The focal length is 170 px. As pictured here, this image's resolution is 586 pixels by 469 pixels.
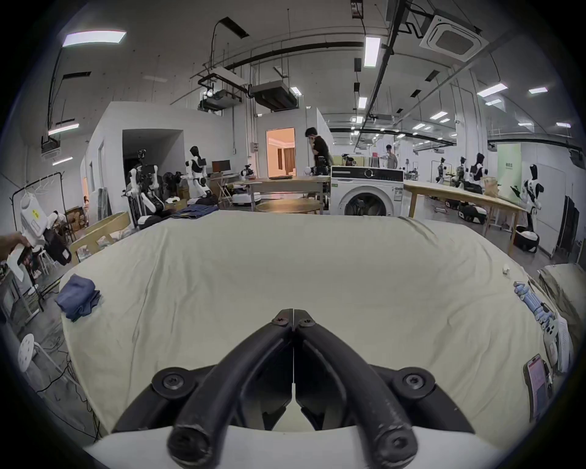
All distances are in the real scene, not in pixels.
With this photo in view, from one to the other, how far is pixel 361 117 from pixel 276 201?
25.461 feet

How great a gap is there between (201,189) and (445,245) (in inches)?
161.59

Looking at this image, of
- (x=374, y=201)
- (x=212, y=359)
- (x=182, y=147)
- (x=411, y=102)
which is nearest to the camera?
(x=212, y=359)

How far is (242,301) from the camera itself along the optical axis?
34.1cm

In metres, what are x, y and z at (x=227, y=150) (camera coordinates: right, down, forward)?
(-2.381, -3.052, 5.596)

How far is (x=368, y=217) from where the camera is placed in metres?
0.89

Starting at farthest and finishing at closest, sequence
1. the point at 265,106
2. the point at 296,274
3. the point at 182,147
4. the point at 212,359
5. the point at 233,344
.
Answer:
the point at 265,106 > the point at 182,147 > the point at 296,274 > the point at 233,344 > the point at 212,359

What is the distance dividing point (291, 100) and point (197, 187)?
4364 millimetres

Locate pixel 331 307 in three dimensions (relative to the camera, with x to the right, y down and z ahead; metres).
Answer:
(0.076, 0.144, 0.318)

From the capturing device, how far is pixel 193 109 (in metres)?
3.86

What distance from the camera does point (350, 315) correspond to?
293 mm

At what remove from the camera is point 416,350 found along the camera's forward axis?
193 mm

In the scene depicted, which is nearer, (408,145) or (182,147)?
(182,147)

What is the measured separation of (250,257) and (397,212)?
124.0cm

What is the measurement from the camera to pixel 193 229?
0.78 metres

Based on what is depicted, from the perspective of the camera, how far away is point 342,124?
23.575ft

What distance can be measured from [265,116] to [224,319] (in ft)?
23.34

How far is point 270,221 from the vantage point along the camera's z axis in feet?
2.93

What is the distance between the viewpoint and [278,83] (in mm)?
3815

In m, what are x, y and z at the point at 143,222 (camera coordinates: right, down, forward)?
(-2.438, -0.198, 2.150)

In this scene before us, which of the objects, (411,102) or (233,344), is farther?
(411,102)

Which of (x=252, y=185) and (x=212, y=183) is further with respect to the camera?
(x=212, y=183)

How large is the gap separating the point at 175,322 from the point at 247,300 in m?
0.16
